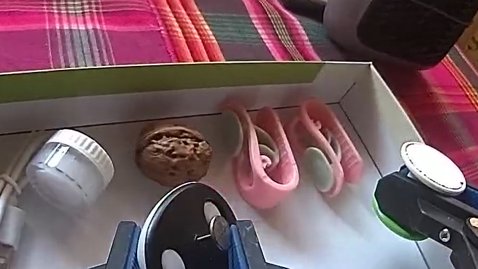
| the walnut at <171, 152> width (real) | 0.03 metres |
